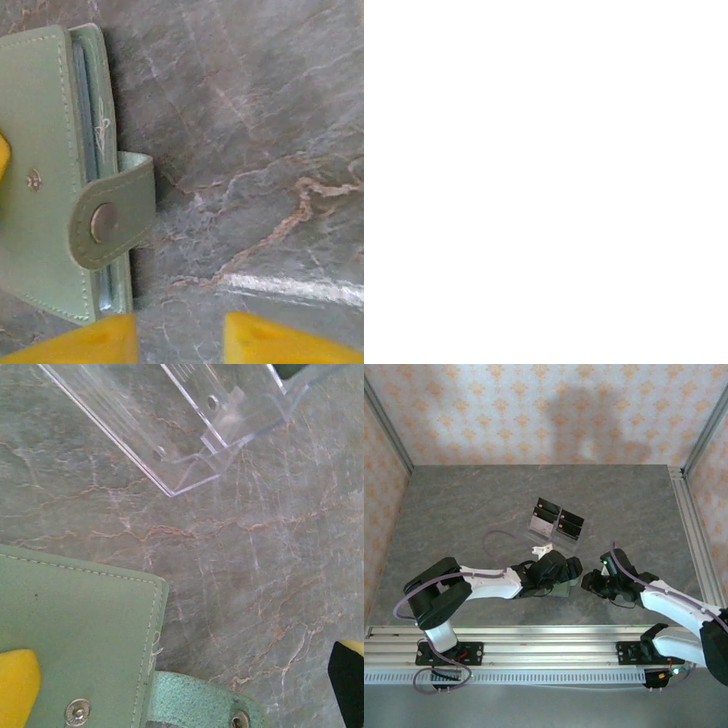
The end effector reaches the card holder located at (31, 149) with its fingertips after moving fifty-three millimetres to the left, twelve millimetres up and seventy-three millimetres forward.
